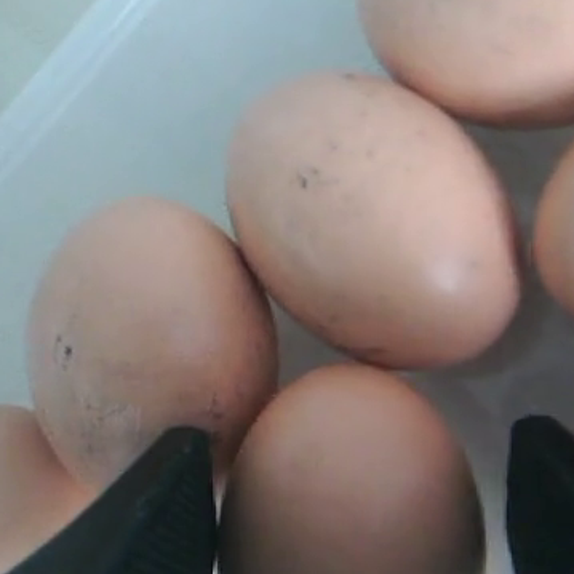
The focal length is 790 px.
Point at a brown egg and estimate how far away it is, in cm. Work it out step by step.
Position in the image: (151, 323)
Edges: (28, 350), (273, 326)
Size in the image = √((273 − 28)² + (350 − 326)²) = 246 px
Actual size ≈ 4.1 cm
Depth = focal length × actual size / size in the image = 790 × 4.1 / 246 = 13.2 cm
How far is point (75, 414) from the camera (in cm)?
12.6
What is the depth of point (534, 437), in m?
0.11
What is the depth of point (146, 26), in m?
0.19
